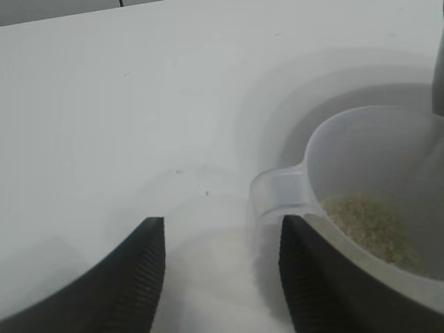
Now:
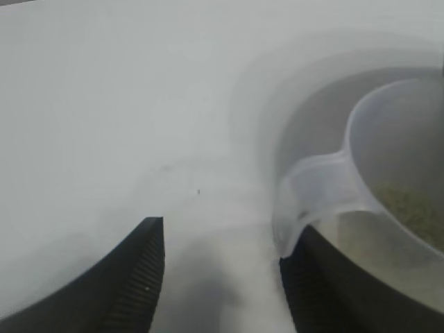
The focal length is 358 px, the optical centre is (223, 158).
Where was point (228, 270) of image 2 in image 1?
[216, 266]
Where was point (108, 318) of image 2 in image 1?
on the gripper
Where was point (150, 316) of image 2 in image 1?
on the gripper
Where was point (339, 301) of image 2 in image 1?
on the gripper
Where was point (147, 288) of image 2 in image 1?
on the gripper
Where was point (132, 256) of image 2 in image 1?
on the gripper
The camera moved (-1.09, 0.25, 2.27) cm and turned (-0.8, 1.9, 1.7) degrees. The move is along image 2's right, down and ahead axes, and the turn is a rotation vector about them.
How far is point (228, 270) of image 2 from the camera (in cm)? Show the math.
Match in image 1: (216, 266)
Lens distortion: small
Without the rotation = (216, 266) rotated by (0.8, -1.9, -1.7) degrees = (207, 261)
Parallax in x = 207 − 228 = -21 px
Pixels from centre = 207 − 223 = -16 px
Depth = (focal length × move right − pixels from centre × move ahead) ÷ parallax = (358 × (-1.09) − (-16) × 2.27) ÷ (-21) = (-390.22 − (-36.32)) ÷ (-21) = -353.9 ÷ (-21) = 16.9 cm
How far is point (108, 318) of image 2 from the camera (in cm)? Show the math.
Match in image 1: it moves with the camera, so can't triangulate
Estimated depth ≈ 6.8 cm
